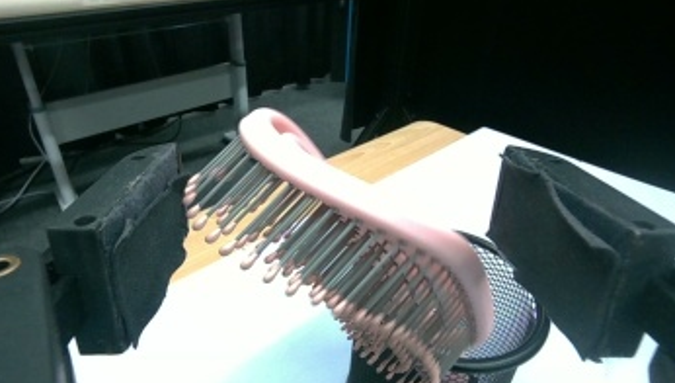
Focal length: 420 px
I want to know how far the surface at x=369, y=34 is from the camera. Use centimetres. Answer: 141.5 cm
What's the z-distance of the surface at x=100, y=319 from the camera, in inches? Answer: 2.9 in
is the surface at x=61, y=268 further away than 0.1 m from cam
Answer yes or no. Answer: no
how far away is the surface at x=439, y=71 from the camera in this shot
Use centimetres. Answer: 141.6 cm
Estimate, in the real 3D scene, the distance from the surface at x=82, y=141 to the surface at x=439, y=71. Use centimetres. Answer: 155.5 cm
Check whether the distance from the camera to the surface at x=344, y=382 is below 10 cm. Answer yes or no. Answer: no
